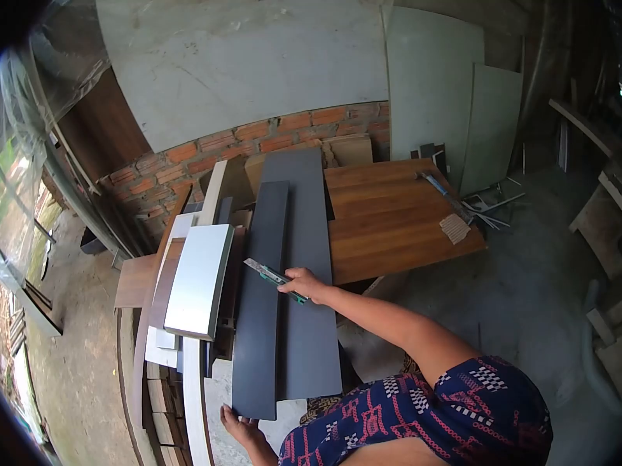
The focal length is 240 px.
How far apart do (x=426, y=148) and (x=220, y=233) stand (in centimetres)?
108.1

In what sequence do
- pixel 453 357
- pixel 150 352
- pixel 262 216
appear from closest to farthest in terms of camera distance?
1. pixel 453 357
2. pixel 150 352
3. pixel 262 216

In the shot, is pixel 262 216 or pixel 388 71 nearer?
pixel 262 216

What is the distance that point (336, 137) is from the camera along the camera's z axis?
1.14m

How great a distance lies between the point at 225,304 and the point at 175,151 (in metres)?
0.84

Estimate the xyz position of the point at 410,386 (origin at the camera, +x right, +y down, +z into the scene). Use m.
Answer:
(0.118, 0.193, 0.232)

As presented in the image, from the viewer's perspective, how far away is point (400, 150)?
1096 mm

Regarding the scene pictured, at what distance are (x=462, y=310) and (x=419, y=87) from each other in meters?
1.18

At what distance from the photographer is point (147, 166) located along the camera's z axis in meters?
0.98

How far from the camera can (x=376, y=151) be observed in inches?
50.71

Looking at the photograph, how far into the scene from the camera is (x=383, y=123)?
1.19 m

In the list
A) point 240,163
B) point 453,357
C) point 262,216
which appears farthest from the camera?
point 240,163

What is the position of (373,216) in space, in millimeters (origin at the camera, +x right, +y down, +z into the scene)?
(192, -50, 723)

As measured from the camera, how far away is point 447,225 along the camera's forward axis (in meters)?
0.67

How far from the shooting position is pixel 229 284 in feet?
1.82

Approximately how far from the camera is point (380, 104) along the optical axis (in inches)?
43.57

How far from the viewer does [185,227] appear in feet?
2.16

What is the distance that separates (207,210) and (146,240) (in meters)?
0.90

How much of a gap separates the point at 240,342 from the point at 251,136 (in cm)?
89.4

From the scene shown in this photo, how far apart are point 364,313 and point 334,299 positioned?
6.9cm

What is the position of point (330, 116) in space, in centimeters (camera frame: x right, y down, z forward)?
(9.2, -57.4, 107.5)

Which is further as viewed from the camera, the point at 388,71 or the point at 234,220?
the point at 388,71

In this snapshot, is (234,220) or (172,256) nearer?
(172,256)
